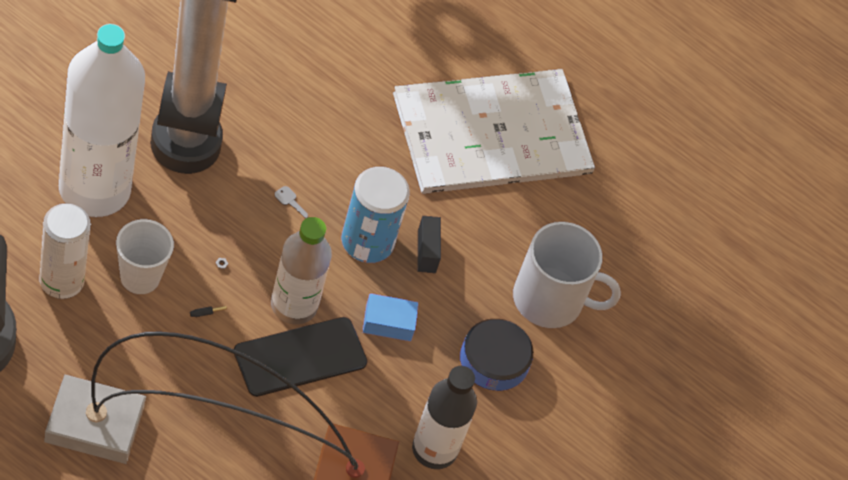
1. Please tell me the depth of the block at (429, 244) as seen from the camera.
3.01 m
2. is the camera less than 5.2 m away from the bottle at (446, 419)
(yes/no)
Yes
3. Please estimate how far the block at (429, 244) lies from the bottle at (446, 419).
0.30 m
